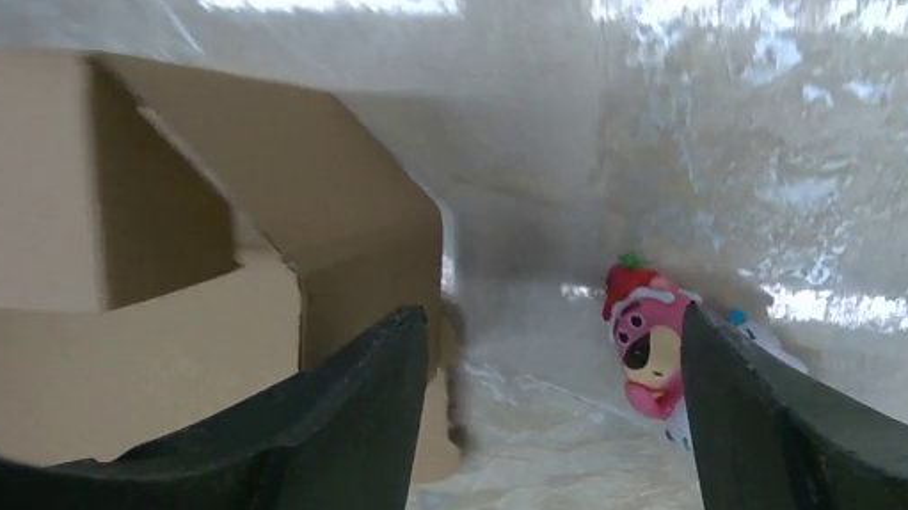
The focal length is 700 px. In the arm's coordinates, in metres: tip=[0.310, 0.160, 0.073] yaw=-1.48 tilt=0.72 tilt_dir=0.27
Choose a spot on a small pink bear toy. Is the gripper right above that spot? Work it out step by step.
Small pink bear toy: pixel (644, 306)
Spot straight below the gripper: (587, 258)
Offset right in the picture ≈ 0.018 m
Offset up in the picture ≈ -0.009 m
Picture right, in the arm's axes = (cos(yaw), sin(yaw)) = (cos(-1.48), sin(-1.48)) = (0.091, -0.996)
Picture up, in the arm's axes = (-sin(yaw), cos(yaw)) = (0.996, 0.091)
Move = offset right × picture right + offset up × picture up = 0.018 × (0.091, -0.996) + (-0.009) × (0.996, 0.091) = (-0.007, -0.019) m
Target = tip + move = (0.310, 0.160) + (-0.007, -0.019) = (0.303, 0.141) m
Length of the move = √((-0.007)² + (-0.019)²) = 0.02025 m
Lined up (within 0.02 m)? 0.02025 ≥ 0.02, so no
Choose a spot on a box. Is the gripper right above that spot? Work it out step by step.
Box: pixel (79, 288)
Spot straight below the gripper: (587, 258)
Offset right in the picture ≈ -0.086 m
Offset up in the picture ≈ 0.011 m, after correcting for the viewing angle (in raw pixels, the point is below the landing spot)
Picture right, in the arm's axes = (cos(yaw), sin(yaw)) = (cos(-1.48), sin(-1.48)) = (0.091, -0.996)
Picture up, in the arm's axes = (-sin(yaw), cos(yaw)) = (0.996, 0.091)
Move = offset right × picture right + offset up × picture up = -0.086 × (0.091, -0.996) + 0.011 × (0.996, 0.091) = (0.003, 0.087) m
Target = tip + move = (0.310, 0.160) + (0.003, 0.087) = (0.313, 0.247) m
Length of the move = √(0.003² + 0.087²) = 0.087 m
Lined up (within 0.02 m)? 0.087 ≥ 0.02, so no
